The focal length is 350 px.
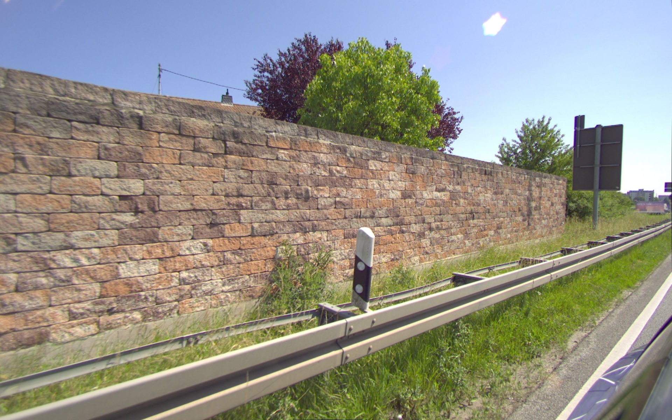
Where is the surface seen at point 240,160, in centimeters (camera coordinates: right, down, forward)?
(-106, -51, 405)

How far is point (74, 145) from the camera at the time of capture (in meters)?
2.98

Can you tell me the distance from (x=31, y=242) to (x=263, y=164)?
2.29 m

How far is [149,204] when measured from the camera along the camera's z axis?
11.1 feet

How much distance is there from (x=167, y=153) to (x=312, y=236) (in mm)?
2143

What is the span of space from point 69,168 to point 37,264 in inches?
31.5

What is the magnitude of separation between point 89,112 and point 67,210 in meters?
0.84

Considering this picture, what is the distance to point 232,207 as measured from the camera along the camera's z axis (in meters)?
3.99

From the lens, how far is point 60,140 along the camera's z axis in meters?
2.90

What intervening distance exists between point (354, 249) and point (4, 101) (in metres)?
4.25

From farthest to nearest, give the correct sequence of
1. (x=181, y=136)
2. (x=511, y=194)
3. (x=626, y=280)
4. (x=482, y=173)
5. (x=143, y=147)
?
(x=511, y=194), (x=482, y=173), (x=626, y=280), (x=181, y=136), (x=143, y=147)

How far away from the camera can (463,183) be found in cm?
779

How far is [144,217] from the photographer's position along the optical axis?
11.0 feet

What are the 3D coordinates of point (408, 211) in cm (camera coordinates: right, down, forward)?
(142, 10, 639)

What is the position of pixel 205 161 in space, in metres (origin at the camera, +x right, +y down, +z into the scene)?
(-1.36, -0.46, 3.75)

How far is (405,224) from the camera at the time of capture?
20.8ft

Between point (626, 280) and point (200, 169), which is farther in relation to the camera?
point (626, 280)

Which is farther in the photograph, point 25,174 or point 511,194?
point 511,194

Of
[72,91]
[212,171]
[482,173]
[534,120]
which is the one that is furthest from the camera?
[534,120]

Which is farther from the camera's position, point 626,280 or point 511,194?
point 511,194

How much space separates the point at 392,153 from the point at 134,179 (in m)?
4.06

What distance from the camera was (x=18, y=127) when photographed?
8.91 ft

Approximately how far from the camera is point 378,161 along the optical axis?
5.76 m
